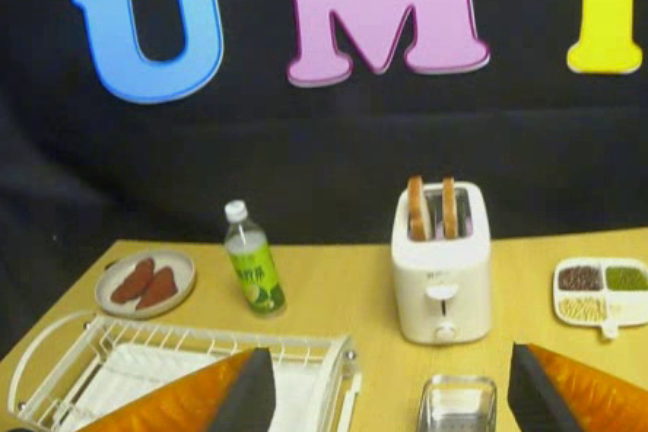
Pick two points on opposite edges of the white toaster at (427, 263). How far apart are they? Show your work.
Physical size ≈ 10.6 cm
Edges: (393, 264), (488, 262)
Size in pixels = sqrt((488 - 393)^2 + (264 - 262)^2) = 95 px
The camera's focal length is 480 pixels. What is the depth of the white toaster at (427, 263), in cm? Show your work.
Depth = focal length * physical size / size in pixels = 480 * 10.6 / 95 = 53.6 cm
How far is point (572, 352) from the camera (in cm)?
52.0
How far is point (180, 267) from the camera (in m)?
0.748
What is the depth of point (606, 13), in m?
0.729
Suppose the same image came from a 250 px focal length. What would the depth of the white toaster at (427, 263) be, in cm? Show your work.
Depth = focal length * physical size / size in pixels = 250 * 10.6 / 95 = 27.9 cm
